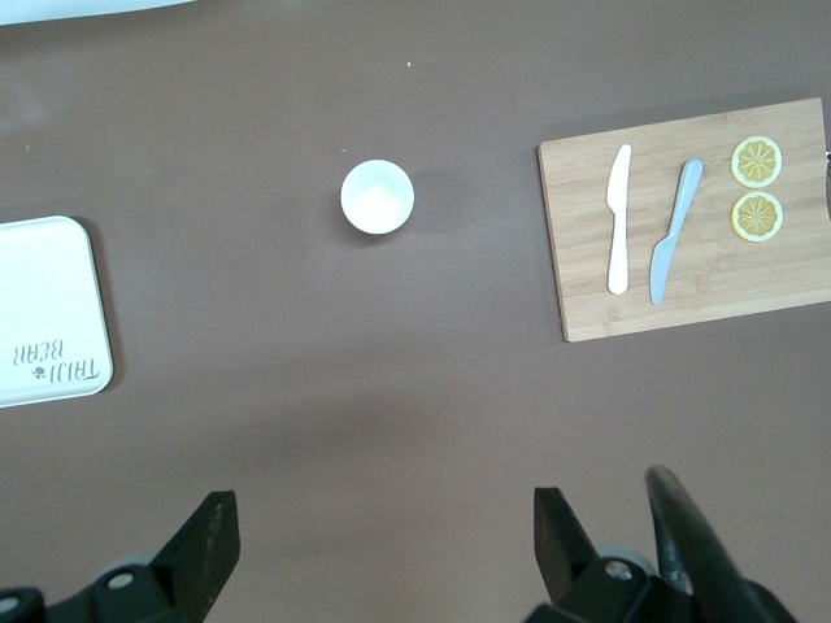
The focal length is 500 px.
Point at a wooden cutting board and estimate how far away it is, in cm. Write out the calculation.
Location: (725, 275)
Edges: (677, 121), (708, 320)
Size in pixels = sqrt((708 - 677)^2 + (320 - 121)^2) = 201 px
Physical size ≈ 23.7 cm
Distance from the camera = focal length * physical size / size in pixels = 500 * 23.7 / 201 = 59.0 cm
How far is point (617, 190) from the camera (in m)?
0.585
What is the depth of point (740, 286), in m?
0.592
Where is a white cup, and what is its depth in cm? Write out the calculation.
Location: (377, 191)
Edges: (340, 196), (413, 196)
Size in pixels = 413 - 340 = 73 px
Physical size ≈ 7.6 cm
Distance from the camera = focal length * physical size / size in pixels = 500 * 7.6 / 73 = 52.1 cm
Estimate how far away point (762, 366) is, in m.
0.609
